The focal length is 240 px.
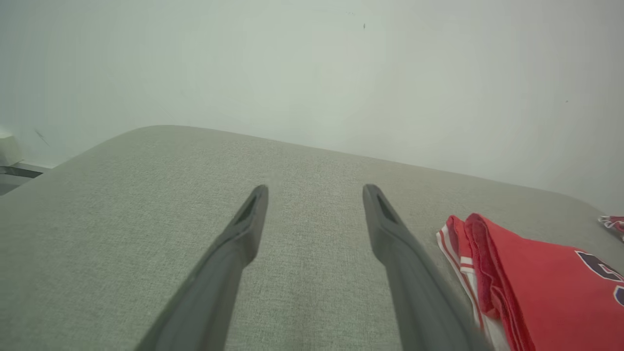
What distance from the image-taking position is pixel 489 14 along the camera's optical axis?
504 mm

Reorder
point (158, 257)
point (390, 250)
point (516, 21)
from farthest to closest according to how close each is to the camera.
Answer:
point (516, 21)
point (158, 257)
point (390, 250)

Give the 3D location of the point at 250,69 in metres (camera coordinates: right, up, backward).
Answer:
(-0.157, 0.286, -0.575)

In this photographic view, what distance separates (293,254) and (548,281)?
0.818ft

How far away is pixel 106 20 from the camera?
51.4 cm

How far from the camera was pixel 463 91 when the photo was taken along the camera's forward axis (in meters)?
0.588

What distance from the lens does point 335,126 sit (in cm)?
64.1

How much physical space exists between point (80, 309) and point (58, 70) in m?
0.745

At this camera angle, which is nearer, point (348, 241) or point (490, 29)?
point (348, 241)

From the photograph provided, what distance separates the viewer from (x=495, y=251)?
22.2 cm

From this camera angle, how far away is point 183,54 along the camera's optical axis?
0.557 m

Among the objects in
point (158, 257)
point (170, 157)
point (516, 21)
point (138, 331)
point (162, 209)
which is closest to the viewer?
point (138, 331)

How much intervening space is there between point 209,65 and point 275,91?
0.564 ft

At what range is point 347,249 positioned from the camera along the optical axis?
24.6 centimetres

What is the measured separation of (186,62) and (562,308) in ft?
2.535

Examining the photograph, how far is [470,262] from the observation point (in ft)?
0.755

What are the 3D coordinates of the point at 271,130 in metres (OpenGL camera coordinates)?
(-0.117, 0.153, -0.648)

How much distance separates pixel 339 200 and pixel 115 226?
0.251 metres

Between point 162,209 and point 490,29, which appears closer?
point 162,209

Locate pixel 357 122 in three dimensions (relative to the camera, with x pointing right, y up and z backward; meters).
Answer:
(0.117, 0.171, -0.633)

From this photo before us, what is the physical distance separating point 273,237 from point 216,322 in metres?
0.186

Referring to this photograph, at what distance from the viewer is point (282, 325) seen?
0.591 ft
